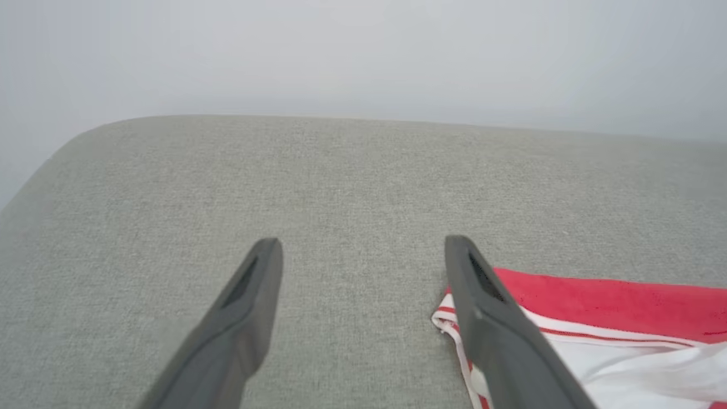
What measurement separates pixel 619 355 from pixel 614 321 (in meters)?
0.023

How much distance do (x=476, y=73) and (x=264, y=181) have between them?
15.20 inches

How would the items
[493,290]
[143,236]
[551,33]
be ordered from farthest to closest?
1. [551,33]
2. [143,236]
3. [493,290]

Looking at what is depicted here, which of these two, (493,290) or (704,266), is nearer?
(493,290)

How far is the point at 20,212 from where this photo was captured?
32.8cm

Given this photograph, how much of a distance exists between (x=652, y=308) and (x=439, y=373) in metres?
0.151

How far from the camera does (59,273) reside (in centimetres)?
28.4

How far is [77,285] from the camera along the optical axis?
0.907 ft

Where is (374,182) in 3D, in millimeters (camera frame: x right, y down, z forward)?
(9, -20, 360)

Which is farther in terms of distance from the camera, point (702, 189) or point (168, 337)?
point (702, 189)

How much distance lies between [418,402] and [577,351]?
0.102 meters

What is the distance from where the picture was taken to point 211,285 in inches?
10.98

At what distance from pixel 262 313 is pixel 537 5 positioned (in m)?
0.588

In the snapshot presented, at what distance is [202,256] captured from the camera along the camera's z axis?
0.970 feet

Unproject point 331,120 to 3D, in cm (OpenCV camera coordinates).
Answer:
(-3.5, -9.0, 43.6)

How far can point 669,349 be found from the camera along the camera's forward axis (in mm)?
249

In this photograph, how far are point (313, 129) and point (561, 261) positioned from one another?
262 mm

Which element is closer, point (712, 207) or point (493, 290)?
point (493, 290)

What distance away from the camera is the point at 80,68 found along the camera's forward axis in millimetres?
564

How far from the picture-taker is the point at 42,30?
1.719ft

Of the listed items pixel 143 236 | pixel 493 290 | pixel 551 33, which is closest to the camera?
pixel 493 290

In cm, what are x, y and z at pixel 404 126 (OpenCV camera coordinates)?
(4.2, -8.3, 42.8)

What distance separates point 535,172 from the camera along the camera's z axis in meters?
0.372
